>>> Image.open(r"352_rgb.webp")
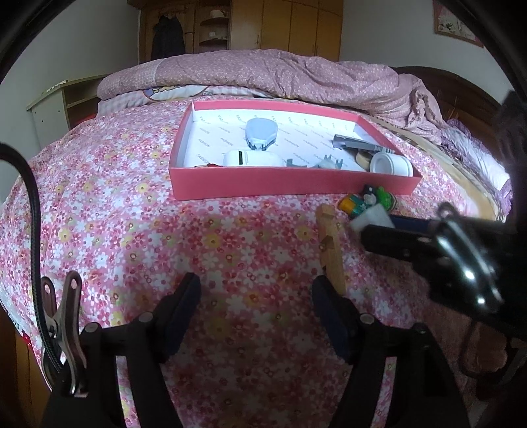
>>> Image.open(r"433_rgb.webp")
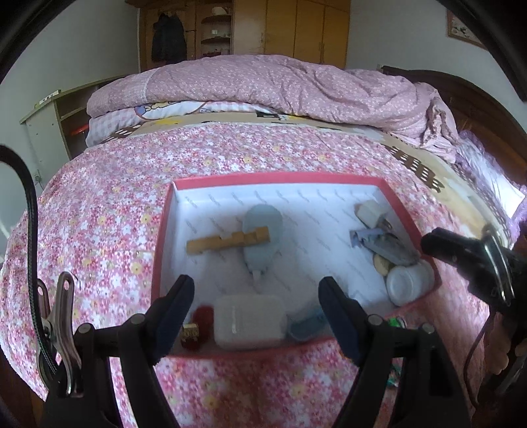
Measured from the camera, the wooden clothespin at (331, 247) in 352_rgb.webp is 0.13 m away.
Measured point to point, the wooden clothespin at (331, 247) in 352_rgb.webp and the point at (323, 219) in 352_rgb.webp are 0.03 m apart.
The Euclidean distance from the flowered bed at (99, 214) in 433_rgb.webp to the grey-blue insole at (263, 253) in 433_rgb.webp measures 0.21 m.
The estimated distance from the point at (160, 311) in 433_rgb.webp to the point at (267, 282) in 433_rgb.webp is 0.11 m.
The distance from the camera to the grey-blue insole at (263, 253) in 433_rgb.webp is 0.18 m.
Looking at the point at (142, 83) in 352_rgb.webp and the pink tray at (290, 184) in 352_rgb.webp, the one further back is the point at (142, 83) in 352_rgb.webp.
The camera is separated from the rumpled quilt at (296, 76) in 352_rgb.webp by 0.62 m.
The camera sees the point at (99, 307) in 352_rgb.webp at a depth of 0.10 m.
